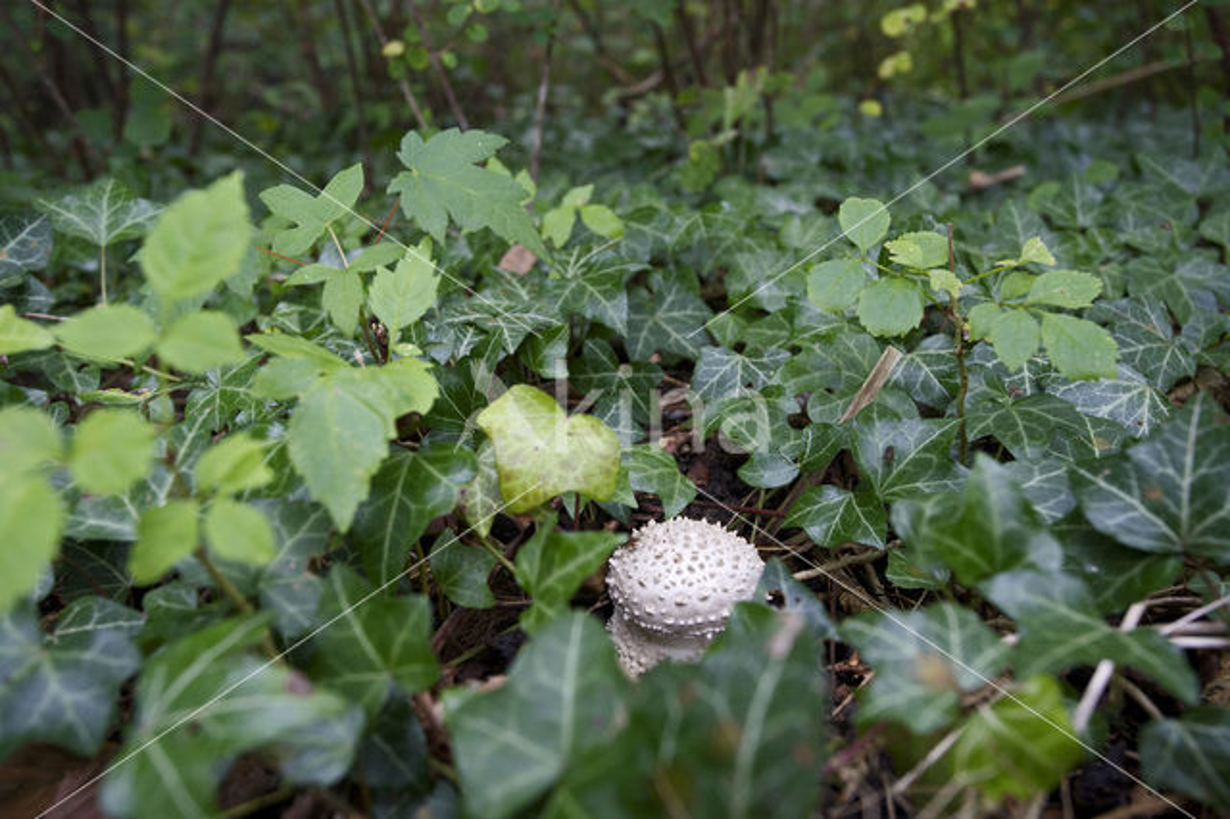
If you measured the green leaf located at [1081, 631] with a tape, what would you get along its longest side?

I'd put the green leaf located at [1081, 631] at 3.4 inches.

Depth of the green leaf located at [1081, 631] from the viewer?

Its depth is about 12.4 inches.

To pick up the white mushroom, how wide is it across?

2.3 inches or so.

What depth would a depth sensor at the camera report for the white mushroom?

About 15.5 inches from the camera.

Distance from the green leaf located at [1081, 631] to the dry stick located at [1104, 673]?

Just about 1.2 inches.

